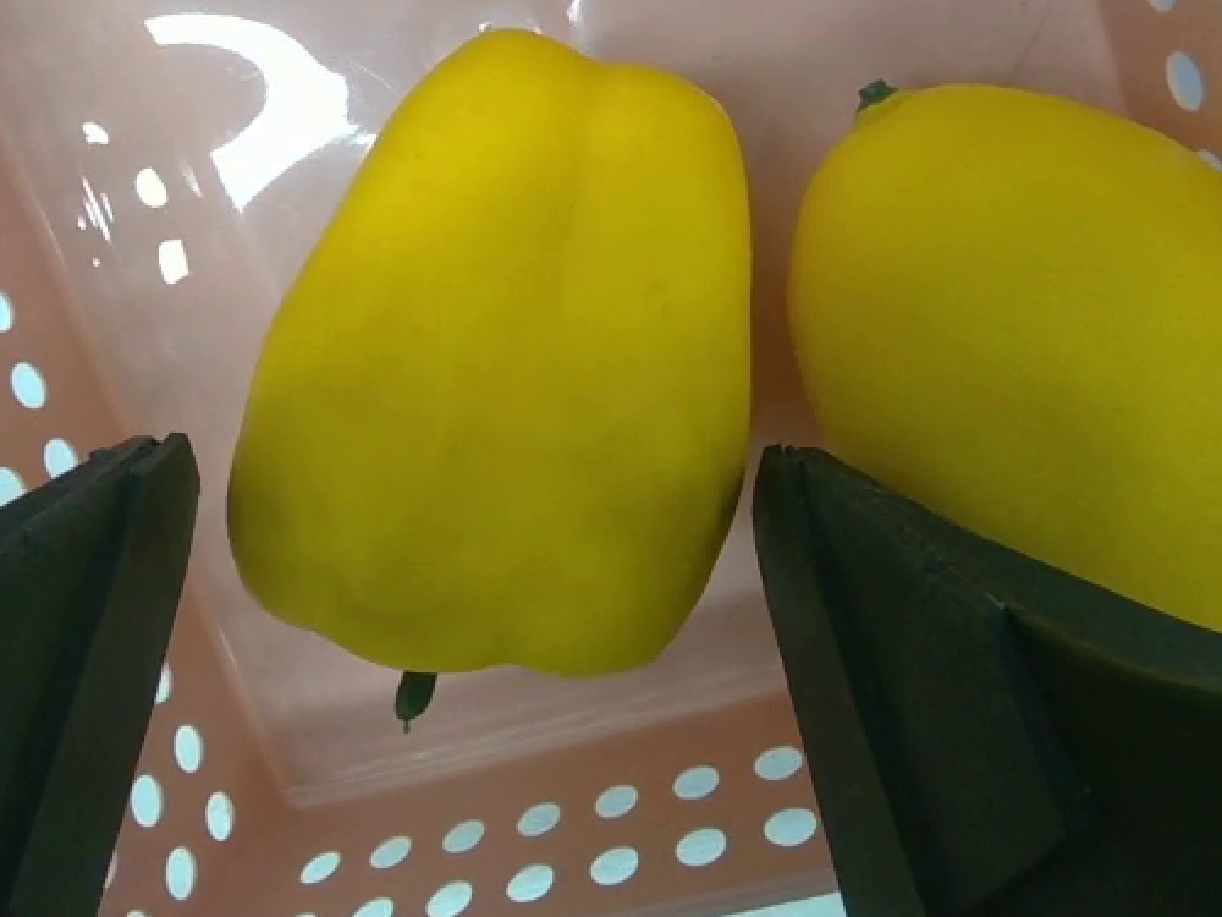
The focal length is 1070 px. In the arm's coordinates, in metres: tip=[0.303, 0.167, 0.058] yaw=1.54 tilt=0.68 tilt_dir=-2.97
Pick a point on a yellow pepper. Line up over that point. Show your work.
Yellow pepper: pixel (497, 421)
Spot straight below the gripper: (471, 458)
Gap right in the picture ≈ 0.007 m
Gap up in the picture ≈ 0.011 m
Picture right, in the arm's axes = (cos(yaw), sin(yaw)) = (cos(1.54), sin(1.54)) = (0.031, 1.000)
Picture up, in the arm's axes = (-sin(yaw), cos(yaw)) = (-1.000, 0.031)
Move = gap right × picture right + gap up × picture up = 0.007 × (0.031, 1.000) + 0.011 × (-1.000, 0.031) = (-0.011, 0.007) m
New position = tip + move = (0.303, 0.167) + (-0.011, 0.007) = (0.292, 0.174) m
Distance to move = √((-0.011)² + 0.007²) = 0.013 m
Lined up already (within 0.02 m)? 0.013 < 0.02, so yes
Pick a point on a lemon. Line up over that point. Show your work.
Lemon: pixel (1074, 353)
Spot straight below the gripper: (471, 458)
Gap right in the picture ≈ 0.072 m
Gap up in the picture ≈ 0.021 m
Picture right, in the arm's axes = (cos(yaw), sin(yaw)) = (cos(1.54), sin(1.54)) = (0.031, 1.000)
Picture up, in the arm's axes = (-sin(yaw), cos(yaw)) = (-1.000, 0.031)
Move = gap right × picture right + gap up × picture up = 0.072 × (0.031, 1.000) + 0.021 × (-1.000, 0.031) = (-0.019, 0.073) m
New position = tip + move = (0.303, 0.167) + (-0.019, 0.073) = (0.284, 0.240) m
Distance to move = √((-0.019)² + 0.073²) = 0.075 m
Lined up already (within 0.02 m)? 0.075 ≥ 0.02, so no
